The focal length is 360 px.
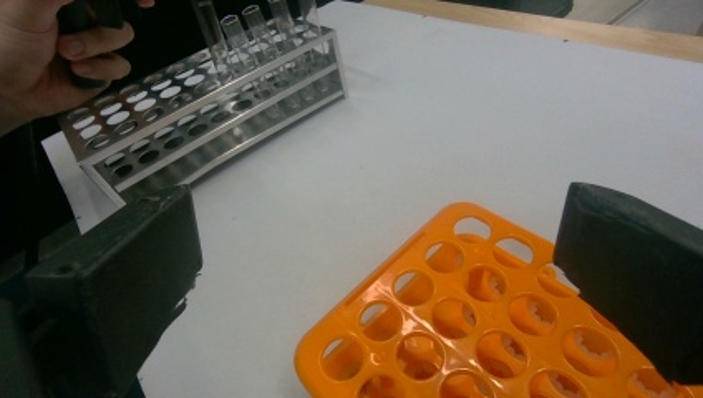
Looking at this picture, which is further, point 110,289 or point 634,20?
point 634,20

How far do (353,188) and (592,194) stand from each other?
0.22 meters

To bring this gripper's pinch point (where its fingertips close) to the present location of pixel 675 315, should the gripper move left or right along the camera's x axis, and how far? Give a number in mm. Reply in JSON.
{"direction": "right", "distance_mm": 48}

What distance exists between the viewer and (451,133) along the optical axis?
0.32 metres

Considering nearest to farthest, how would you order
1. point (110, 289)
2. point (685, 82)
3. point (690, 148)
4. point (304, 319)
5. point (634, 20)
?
point (110, 289) → point (304, 319) → point (690, 148) → point (685, 82) → point (634, 20)

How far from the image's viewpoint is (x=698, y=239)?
0.06 metres

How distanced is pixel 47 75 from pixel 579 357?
392 millimetres

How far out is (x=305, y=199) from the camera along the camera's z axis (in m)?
0.29

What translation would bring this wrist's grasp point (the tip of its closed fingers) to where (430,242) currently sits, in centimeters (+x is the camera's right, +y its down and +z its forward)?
(3.2, 1.4, 7.1)

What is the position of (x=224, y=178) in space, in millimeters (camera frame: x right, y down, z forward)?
(-116, -20, 331)

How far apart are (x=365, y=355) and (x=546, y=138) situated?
0.24 metres

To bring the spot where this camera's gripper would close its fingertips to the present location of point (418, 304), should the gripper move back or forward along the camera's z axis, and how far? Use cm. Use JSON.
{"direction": "forward", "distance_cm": 5.3}

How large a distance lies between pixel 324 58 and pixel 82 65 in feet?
0.67

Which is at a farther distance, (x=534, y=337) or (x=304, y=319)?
(x=304, y=319)

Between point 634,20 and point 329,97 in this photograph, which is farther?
point 634,20

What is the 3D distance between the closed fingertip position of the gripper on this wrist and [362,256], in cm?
13.5

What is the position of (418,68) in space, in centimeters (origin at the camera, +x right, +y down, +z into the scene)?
(7.8, -14.9, 40.7)

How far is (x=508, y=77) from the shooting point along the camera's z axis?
1.194ft

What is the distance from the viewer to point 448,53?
420mm

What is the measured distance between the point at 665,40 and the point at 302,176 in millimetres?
425

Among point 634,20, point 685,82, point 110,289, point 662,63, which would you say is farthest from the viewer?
point 634,20

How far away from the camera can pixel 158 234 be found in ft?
0.23

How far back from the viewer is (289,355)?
0.671 ft

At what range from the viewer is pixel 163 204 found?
2.86 inches

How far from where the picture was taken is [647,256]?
0.215ft

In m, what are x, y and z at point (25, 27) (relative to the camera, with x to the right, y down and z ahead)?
(-0.221, -0.118, 0.244)

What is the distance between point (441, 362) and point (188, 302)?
17.6cm
